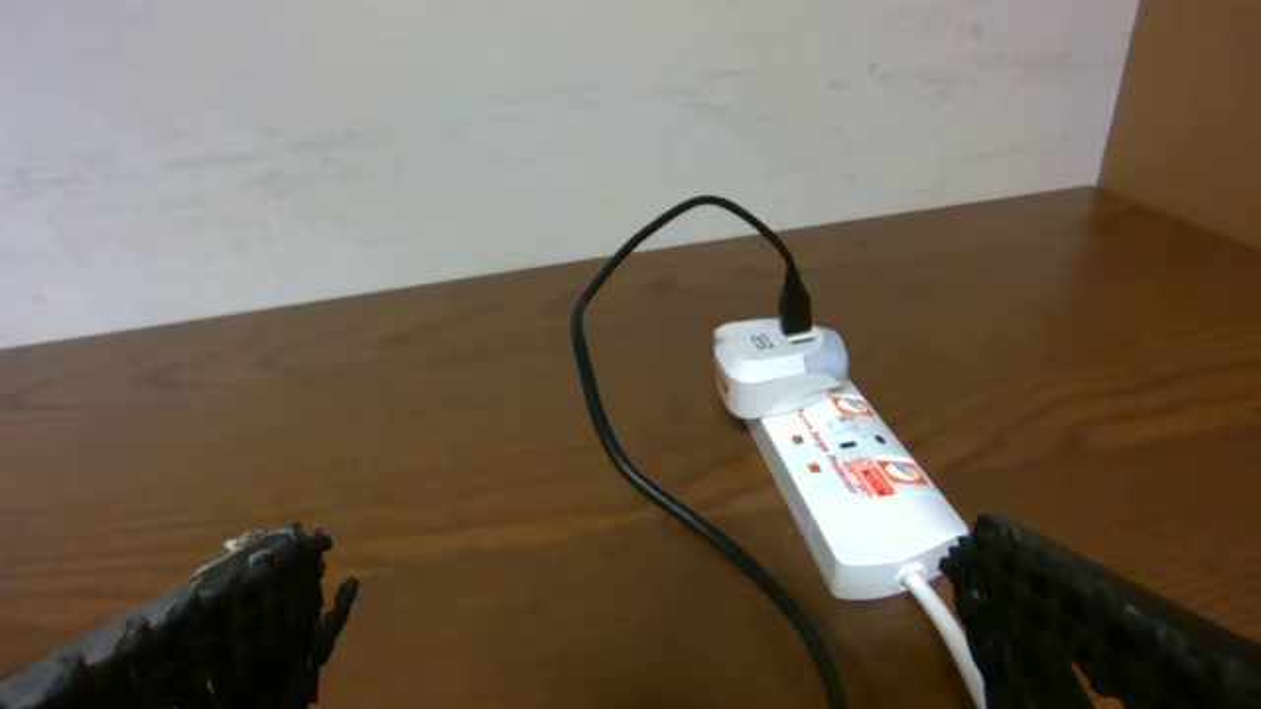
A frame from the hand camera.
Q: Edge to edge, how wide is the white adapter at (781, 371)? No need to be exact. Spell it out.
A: seventy millimetres
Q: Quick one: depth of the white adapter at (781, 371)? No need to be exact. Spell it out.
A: three hundred thirty-eight millimetres
